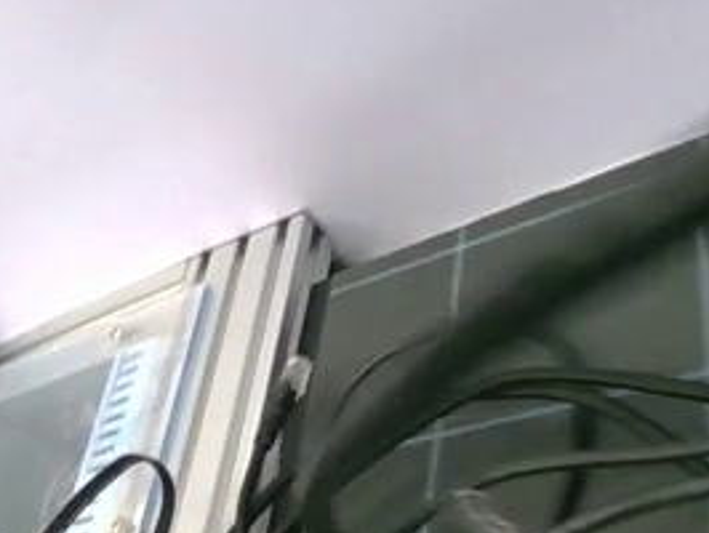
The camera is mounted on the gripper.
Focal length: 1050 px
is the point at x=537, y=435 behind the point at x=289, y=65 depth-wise nope
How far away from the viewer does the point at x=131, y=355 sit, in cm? 60.5 cm
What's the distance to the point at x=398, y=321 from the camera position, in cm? 49.2 cm
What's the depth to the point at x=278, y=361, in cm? 52.8 cm
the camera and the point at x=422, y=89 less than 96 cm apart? yep
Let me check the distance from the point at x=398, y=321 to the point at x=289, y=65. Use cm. 13.9 cm
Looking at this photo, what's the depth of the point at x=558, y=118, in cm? 51.9 cm
